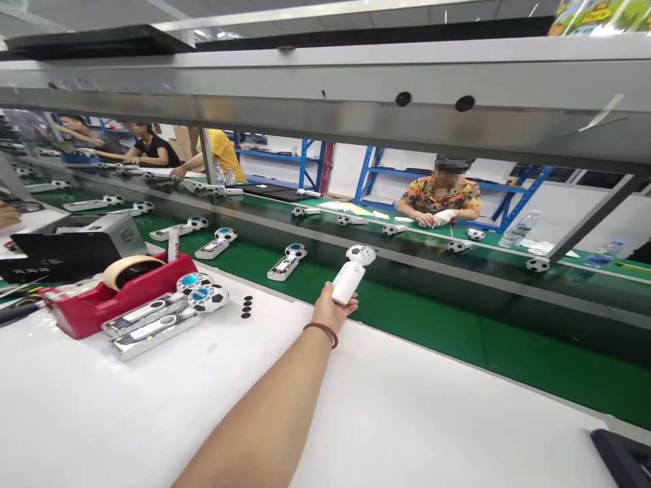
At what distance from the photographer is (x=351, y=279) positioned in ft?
1.383

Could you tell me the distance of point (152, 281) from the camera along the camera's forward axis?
1.350 feet

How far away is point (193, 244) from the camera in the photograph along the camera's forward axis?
766mm

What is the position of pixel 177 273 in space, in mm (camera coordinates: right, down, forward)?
(-303, 82, 450)

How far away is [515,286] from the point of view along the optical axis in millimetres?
636

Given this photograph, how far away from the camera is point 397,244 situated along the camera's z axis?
1.369 m

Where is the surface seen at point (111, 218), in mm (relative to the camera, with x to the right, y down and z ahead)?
(-471, -73, 491)

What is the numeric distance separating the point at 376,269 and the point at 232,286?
1118 millimetres

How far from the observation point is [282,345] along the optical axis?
0.353 m

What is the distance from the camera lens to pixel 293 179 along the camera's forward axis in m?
3.924

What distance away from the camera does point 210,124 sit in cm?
126.0

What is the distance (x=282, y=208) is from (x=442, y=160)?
0.980m

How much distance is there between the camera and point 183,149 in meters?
5.178

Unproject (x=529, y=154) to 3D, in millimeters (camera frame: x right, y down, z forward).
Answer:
(722, -421, 725)
